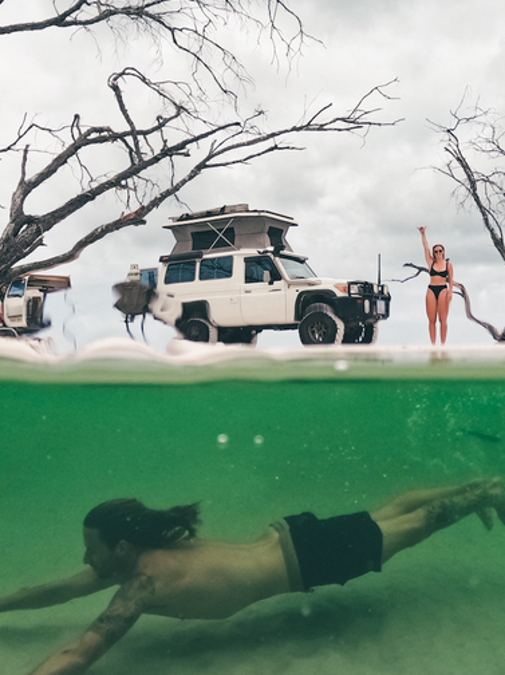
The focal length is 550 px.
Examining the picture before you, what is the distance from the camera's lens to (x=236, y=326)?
46.5ft

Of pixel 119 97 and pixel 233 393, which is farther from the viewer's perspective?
pixel 119 97

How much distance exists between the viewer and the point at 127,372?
1008 centimetres

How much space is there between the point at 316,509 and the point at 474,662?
14.2m

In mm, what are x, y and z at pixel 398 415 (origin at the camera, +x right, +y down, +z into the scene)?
(3935, 2118, 14436)

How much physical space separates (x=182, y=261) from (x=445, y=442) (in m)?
10.0

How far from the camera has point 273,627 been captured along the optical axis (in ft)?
19.1

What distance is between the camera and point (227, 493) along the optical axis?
21206 millimetres

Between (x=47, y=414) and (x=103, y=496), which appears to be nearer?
(x=47, y=414)

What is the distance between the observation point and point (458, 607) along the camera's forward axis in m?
6.32

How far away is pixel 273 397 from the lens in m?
12.3

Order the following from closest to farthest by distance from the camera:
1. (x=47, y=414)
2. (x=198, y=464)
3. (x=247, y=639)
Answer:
(x=247, y=639)
(x=47, y=414)
(x=198, y=464)

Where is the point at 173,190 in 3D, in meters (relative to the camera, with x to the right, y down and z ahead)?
(-2.39, -4.44, 17.33)

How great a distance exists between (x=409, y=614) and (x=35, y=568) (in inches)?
307

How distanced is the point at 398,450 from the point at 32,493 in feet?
52.3

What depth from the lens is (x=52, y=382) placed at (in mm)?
10611

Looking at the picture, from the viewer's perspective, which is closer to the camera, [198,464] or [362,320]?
[362,320]

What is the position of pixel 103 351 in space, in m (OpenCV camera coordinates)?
(-2.40, 0.25, 9.05)

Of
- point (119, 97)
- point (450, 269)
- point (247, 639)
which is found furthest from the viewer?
point (119, 97)

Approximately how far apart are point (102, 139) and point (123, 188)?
2.31m

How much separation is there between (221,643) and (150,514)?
67.5 inches

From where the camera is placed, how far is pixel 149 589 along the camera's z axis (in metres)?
4.62

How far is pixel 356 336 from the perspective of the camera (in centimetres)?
1347
